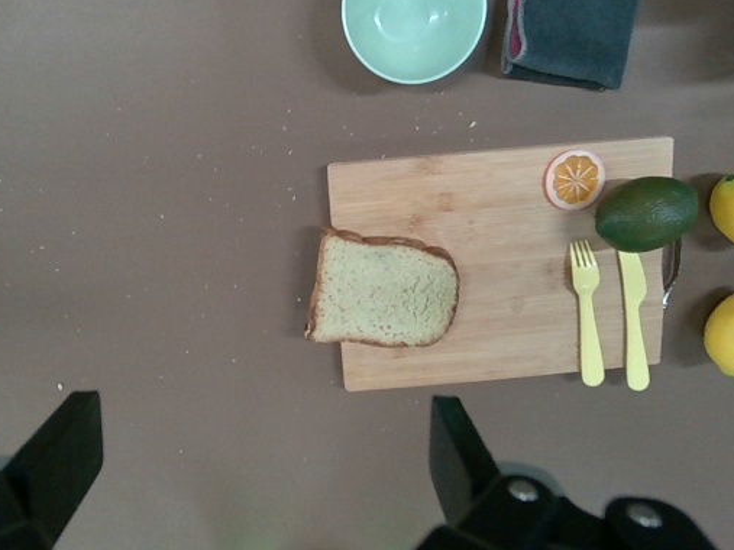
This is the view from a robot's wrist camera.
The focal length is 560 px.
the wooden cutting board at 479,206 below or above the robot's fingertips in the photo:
Above.
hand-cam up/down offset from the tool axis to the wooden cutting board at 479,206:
Up by 1.5 cm.
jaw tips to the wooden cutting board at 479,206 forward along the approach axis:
37.9 cm.
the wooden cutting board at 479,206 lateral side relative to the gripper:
Right.
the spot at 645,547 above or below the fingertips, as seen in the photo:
Below.
